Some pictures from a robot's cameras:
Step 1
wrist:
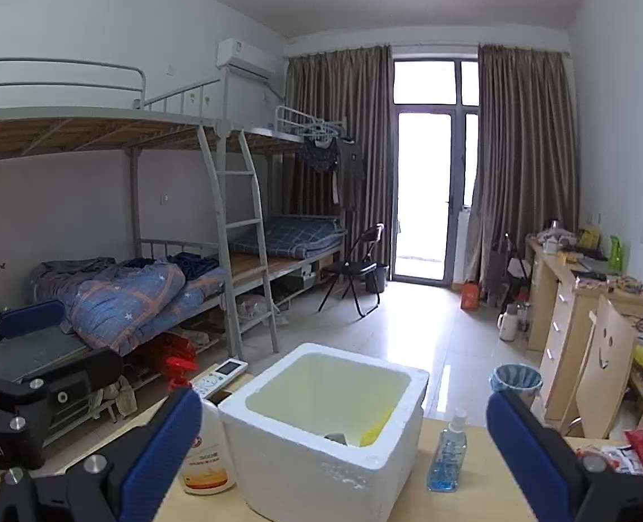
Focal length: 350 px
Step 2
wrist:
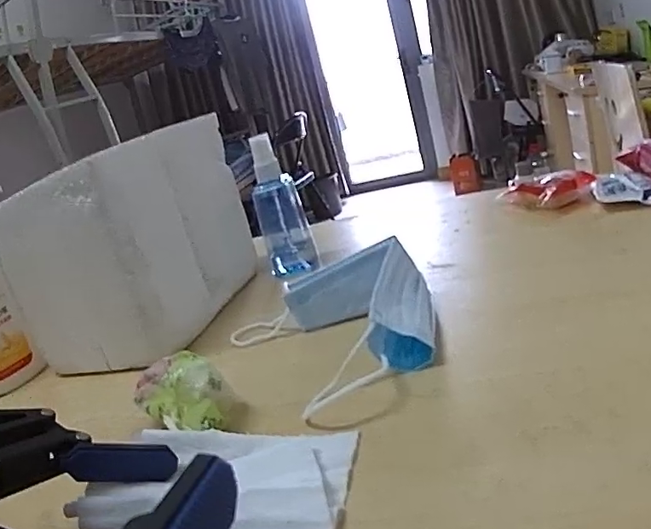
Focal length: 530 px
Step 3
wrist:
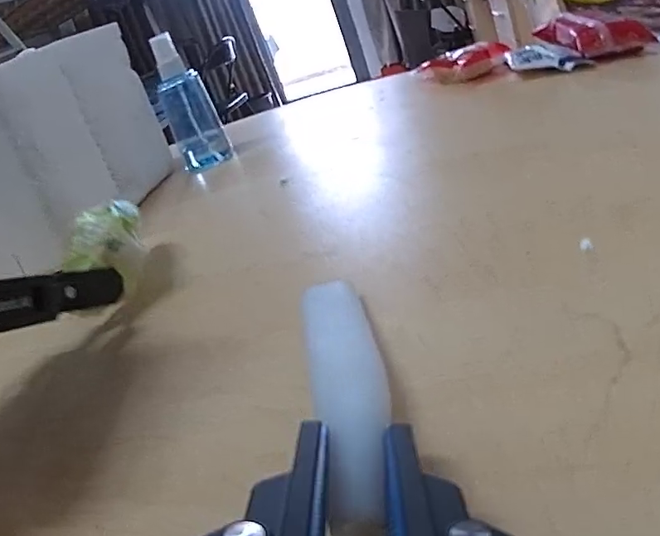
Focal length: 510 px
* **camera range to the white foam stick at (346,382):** 14 cm
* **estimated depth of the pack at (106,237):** 24 cm
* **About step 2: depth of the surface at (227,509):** 10 cm
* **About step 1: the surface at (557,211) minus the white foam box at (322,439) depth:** 259 cm
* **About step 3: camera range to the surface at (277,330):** 20 cm
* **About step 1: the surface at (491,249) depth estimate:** 316 cm
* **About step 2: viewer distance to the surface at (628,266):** 31 cm
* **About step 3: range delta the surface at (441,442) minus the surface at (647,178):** -8 cm
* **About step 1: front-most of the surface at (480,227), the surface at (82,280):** The surface at (82,280)
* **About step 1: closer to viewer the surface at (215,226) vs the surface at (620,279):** The surface at (620,279)
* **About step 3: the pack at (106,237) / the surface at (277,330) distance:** 11 cm
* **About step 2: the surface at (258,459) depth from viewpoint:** 23 cm
